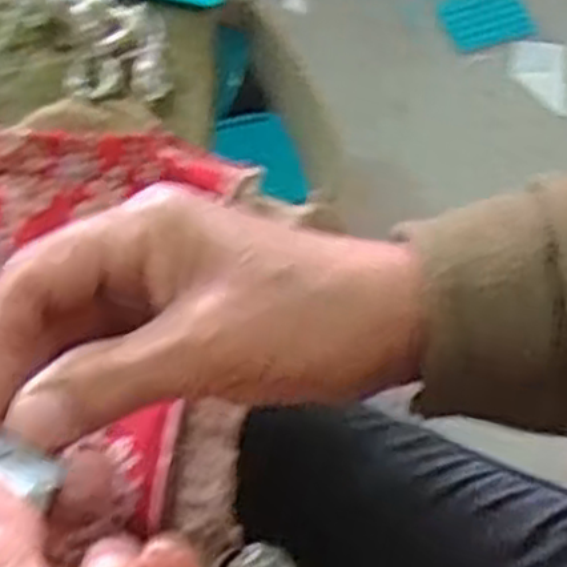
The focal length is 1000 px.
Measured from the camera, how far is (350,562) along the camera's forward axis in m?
0.439

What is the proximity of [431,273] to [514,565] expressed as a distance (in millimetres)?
186

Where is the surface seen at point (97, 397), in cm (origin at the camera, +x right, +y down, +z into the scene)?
(-5.1, 3.1, 27.8)

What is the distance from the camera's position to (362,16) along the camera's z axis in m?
1.338

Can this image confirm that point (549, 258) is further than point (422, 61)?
No

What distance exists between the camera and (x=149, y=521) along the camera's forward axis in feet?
1.142

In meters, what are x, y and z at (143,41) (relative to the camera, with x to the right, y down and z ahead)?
(-0.064, -0.110, 0.453)

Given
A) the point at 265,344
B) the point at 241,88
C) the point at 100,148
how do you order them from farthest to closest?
the point at 241,88 > the point at 100,148 > the point at 265,344

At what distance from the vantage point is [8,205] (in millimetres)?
402

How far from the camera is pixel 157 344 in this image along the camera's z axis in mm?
277

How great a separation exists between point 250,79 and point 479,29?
41.9 cm

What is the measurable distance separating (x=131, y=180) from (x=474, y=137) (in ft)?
3.104

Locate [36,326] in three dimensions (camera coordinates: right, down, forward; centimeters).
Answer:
(-7.0, 1.2, 29.0)

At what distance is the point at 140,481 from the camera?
354 millimetres

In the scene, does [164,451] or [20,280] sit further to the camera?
[164,451]

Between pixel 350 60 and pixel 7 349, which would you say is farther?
pixel 350 60

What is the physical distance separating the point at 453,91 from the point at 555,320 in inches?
42.01

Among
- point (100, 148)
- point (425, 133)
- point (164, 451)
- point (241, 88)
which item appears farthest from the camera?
point (425, 133)

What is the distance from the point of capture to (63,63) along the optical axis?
0.441 meters

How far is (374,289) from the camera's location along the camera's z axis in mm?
288

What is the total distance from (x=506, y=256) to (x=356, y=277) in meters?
0.046

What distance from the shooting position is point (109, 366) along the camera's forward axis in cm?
27.7

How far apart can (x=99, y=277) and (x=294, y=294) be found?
0.186ft
